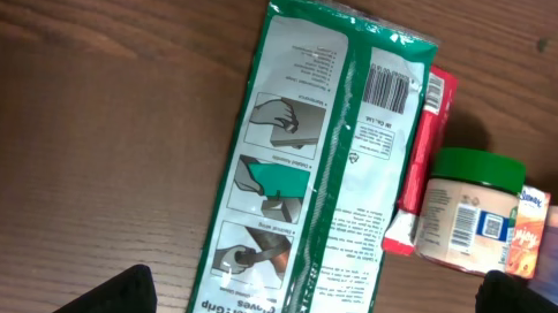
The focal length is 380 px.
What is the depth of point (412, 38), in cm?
29.8
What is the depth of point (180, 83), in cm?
26.7
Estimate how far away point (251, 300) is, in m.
0.261
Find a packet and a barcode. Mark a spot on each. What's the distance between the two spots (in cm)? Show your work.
Packet: at (291, 265), depth ≈ 26.5 cm
Barcode: at (385, 88), depth ≈ 28.9 cm
Difference in the image plane ≈ 14.8 cm
Depth difference = 28.9 - 26.5 = 2.4 cm
Distance = √(difference in the image plane² + depth difference²) = √(14.8² + 2.4²) = 15.0 cm
